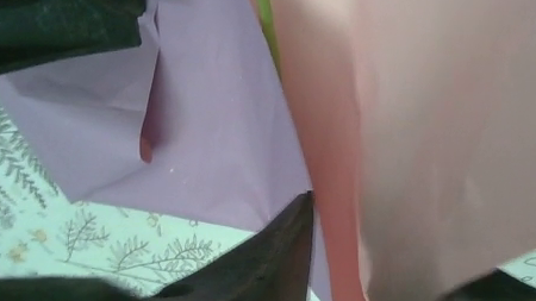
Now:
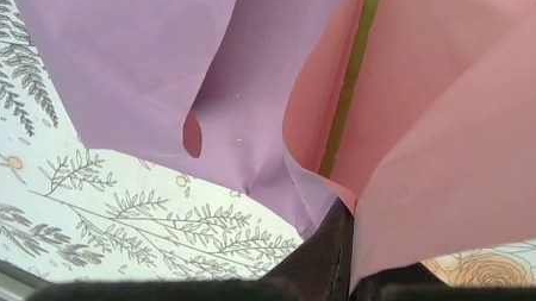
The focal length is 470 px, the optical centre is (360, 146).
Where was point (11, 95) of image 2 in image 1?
[24, 176]
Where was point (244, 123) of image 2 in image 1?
[179, 151]
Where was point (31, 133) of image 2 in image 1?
[44, 206]
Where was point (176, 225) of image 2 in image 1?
[161, 266]
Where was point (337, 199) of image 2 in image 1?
moved
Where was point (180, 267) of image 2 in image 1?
out of view
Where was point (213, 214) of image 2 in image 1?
[184, 248]
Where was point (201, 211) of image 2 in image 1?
[174, 247]
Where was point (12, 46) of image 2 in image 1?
[15, 134]
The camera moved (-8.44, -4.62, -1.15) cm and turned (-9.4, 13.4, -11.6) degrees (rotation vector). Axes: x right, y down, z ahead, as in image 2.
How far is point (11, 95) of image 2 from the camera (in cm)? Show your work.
Same point in image 1: (24, 176)
Lens distortion: too large to triangulate
Depth ~ 24.0 cm
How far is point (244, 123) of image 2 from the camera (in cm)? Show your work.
Same point in image 1: (179, 151)
Lens distortion: small
With the camera's turn undone = (179, 151) rotated by (9.4, -13.4, 11.6) degrees = (44, 14)
Parallax in x = 44 - 244 = -200 px
Pixels from centre = 44 - 360 = -316 px
Depth = (focal length * move right - pixels from centre * move ahead) / parallax = (470 * (-8.44) - (-316) * (-1.15)) / (-200) = (-3966.8 - 363.4) / (-200) = -4330.2 / (-200) = 21.7 cm
